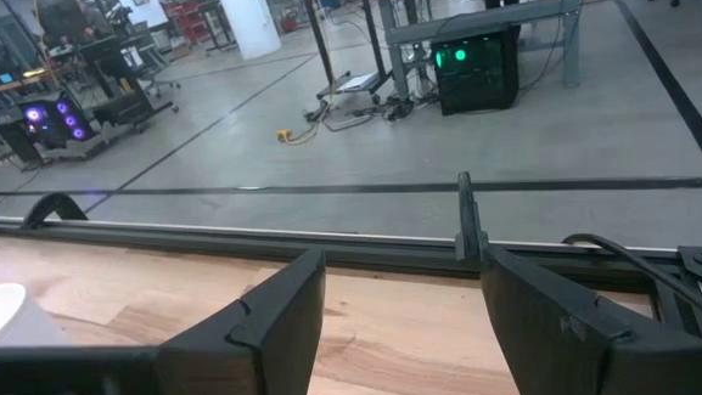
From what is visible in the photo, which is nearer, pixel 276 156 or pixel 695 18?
pixel 276 156

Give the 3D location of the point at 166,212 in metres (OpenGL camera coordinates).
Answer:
(-1.147, -0.090, -2.484)

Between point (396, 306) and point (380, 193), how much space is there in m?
1.765

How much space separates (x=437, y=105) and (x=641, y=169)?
4.788 ft

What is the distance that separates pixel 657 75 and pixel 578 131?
0.857 meters

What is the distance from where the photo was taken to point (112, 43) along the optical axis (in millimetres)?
3719

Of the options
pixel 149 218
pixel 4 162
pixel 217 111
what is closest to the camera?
pixel 149 218

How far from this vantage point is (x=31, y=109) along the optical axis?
3.618 meters

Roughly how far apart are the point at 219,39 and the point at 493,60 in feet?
13.016

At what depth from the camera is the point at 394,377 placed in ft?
0.780

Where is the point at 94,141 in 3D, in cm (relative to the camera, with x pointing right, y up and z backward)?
(-242.7, 53.0, -378.3)

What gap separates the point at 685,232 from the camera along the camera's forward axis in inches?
51.69

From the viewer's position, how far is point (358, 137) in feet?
8.890

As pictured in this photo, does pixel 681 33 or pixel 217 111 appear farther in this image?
pixel 217 111

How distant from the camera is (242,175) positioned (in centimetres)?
264.4

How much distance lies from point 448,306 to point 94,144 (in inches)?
171.02

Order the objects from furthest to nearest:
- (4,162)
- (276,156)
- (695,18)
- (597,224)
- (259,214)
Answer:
(4,162)
(695,18)
(276,156)
(259,214)
(597,224)

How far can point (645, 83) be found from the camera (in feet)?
7.650

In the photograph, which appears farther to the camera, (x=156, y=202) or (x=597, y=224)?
(x=156, y=202)

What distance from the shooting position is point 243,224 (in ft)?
6.987

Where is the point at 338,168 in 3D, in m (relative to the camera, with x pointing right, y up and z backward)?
(-0.072, 0.177, -2.394)

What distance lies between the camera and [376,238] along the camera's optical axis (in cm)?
33.3

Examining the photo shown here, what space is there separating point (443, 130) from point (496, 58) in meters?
0.558
